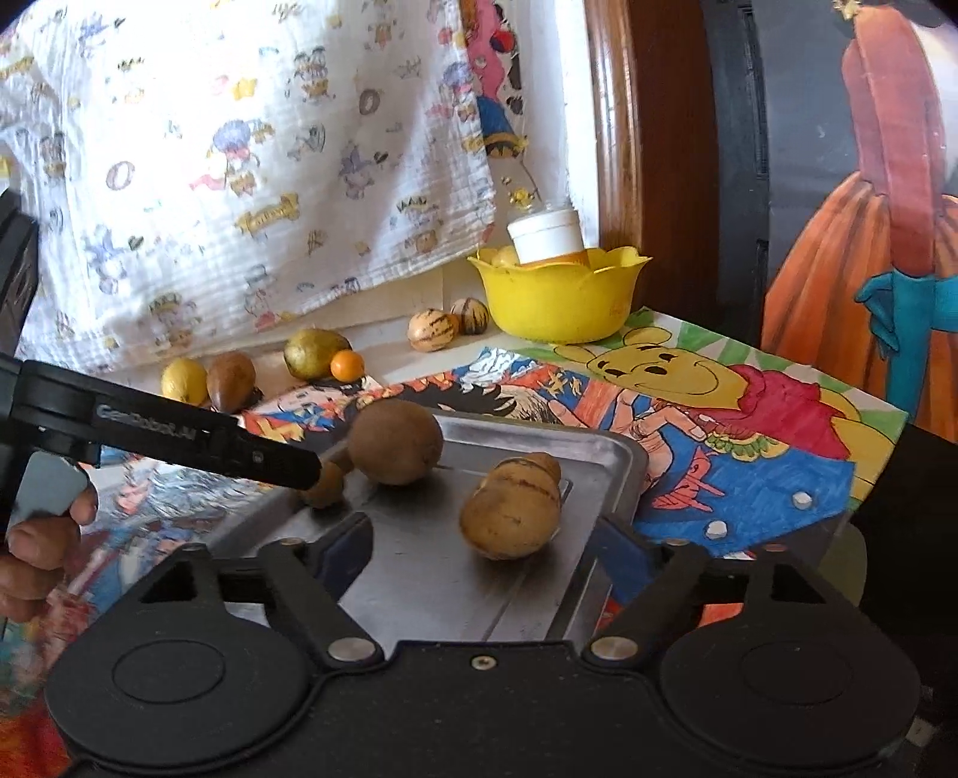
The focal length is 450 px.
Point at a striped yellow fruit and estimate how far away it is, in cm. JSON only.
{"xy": [432, 330], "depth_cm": 49.1}
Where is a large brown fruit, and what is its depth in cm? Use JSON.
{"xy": [394, 441], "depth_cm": 25.6}
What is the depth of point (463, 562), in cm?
20.9
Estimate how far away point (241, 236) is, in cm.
37.3
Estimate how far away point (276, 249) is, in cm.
40.3
